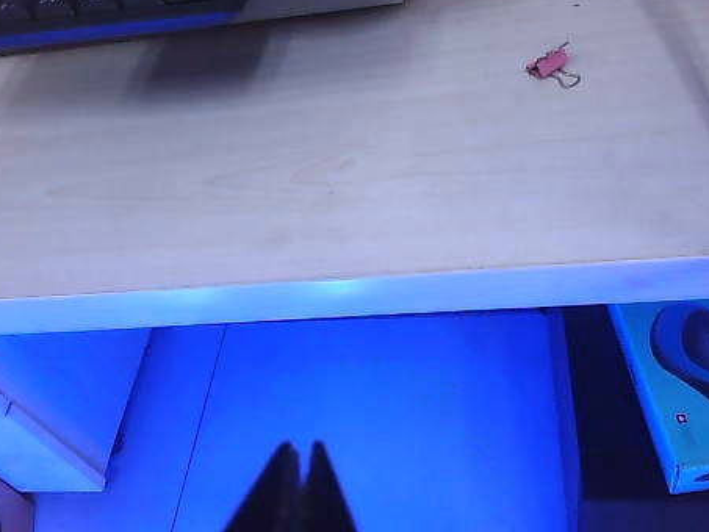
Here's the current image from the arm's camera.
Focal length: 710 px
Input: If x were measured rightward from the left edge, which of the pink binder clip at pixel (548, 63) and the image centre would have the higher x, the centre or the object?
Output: the object
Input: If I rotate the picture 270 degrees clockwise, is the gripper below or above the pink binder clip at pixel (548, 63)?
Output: below
